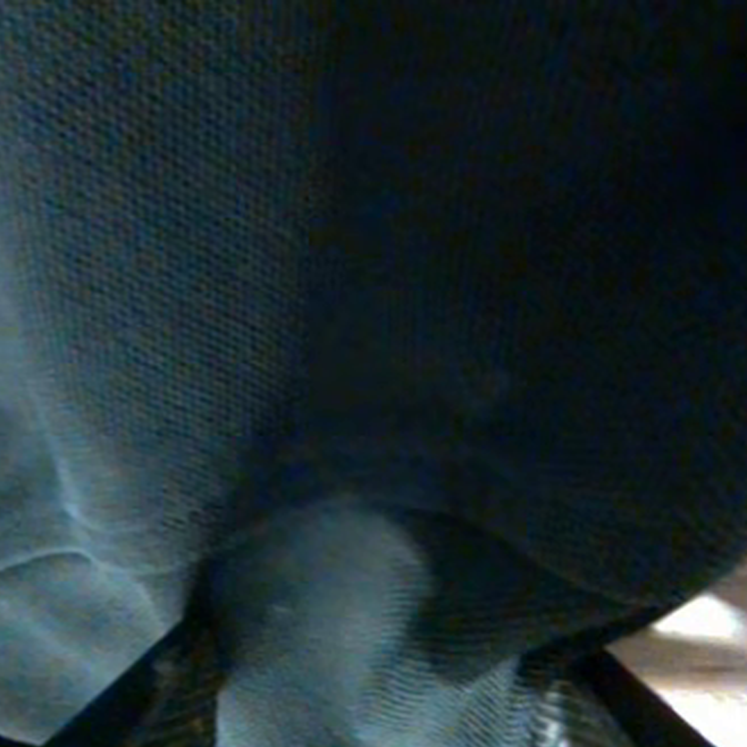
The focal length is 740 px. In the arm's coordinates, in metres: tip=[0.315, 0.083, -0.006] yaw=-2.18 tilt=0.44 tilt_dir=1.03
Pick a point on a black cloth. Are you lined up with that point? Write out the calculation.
Black cloth: pixel (314, 314)
Where the gripper would land: (378, 668)
Offset right in the image ≈ -0.007 m
Offset up in the image ≈ 0.048 m
Image right, in the arm's axes = (cos(yaw), sin(yaw)) = (cos(-2.18), sin(-2.18)) = (-0.572, -0.820)
Image up, in the arm's axes = (-sin(yaw), cos(yaw)) = (0.820, -0.572)
Move = offset right × image right + offset up × image up = -0.007 × (-0.572, -0.820) + 0.048 × (0.820, -0.572) = (0.043, -0.022) m
Target = tip + move = (0.315, 0.083) + (0.043, -0.022) = (0.358, 0.061) m
Distance to move = √(0.043² + (-0.022)²) = 0.048 m
Lined up (within 0.02 m)? 0.048 ≥ 0.02, so no
